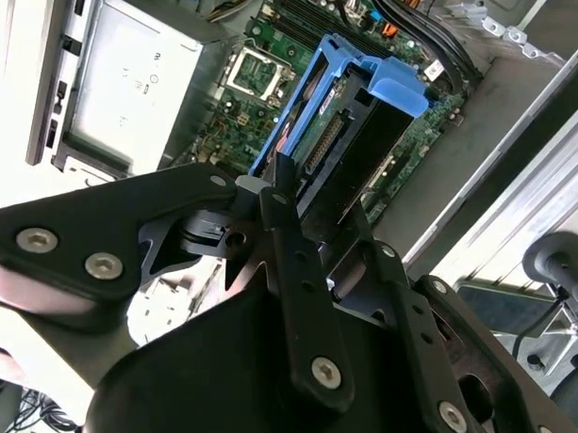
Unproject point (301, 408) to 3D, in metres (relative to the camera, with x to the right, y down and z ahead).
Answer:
(0.002, 0.032, 0.061)

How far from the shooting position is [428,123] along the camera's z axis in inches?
16.78

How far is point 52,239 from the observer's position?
6.8 cm

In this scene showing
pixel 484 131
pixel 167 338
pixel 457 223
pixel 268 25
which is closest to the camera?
pixel 167 338

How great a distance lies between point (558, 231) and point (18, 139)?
0.732 meters

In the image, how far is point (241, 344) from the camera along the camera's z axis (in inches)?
2.75

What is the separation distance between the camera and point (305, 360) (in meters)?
0.064

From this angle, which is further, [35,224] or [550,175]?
[550,175]

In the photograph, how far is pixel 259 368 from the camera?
2.65 inches

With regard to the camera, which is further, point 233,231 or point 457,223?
point 457,223

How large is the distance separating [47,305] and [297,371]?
4.4cm

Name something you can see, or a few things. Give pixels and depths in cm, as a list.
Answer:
- disk (348,134): 12.7 cm

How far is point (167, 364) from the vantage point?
0.198ft

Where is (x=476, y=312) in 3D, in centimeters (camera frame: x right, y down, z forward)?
(28.4, 14.5, 56.5)

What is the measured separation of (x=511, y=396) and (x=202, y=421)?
0.236 ft

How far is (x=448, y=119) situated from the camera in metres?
0.419

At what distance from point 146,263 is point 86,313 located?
29mm

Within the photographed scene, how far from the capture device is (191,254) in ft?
0.353
